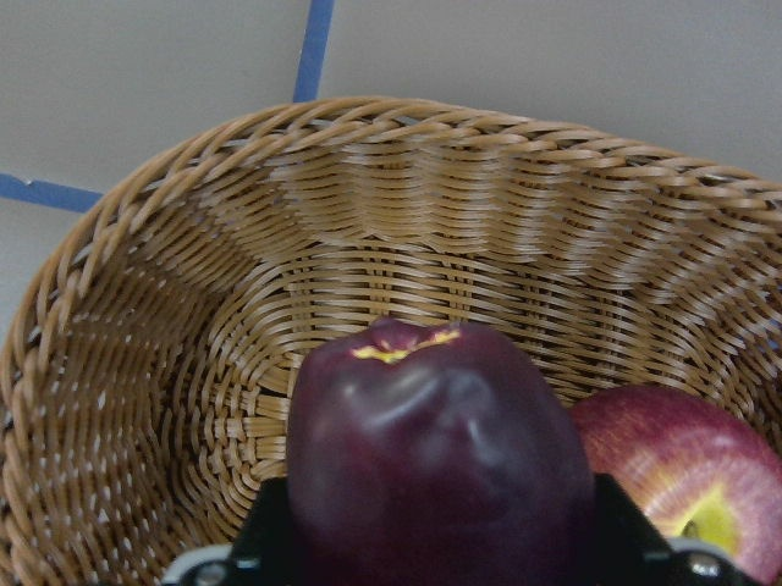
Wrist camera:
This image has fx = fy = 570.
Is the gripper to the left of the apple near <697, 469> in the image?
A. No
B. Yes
B.

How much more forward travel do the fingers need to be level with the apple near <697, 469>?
18 mm

